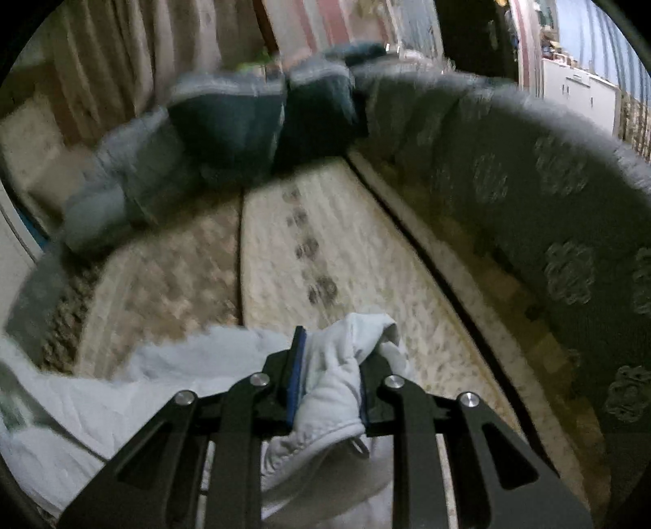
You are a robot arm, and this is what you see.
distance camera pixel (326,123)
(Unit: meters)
Somewhere near 0.609 meters.
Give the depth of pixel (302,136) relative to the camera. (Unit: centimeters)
The depth is 62.4 centimeters.
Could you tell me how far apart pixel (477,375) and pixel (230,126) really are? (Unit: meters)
0.736 meters
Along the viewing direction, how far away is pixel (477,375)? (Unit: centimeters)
The camera is 23.4 centimeters from pixel (477,375).
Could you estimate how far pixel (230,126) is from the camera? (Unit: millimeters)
Maybe 556 millimeters.
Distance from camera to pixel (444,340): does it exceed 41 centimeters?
nope
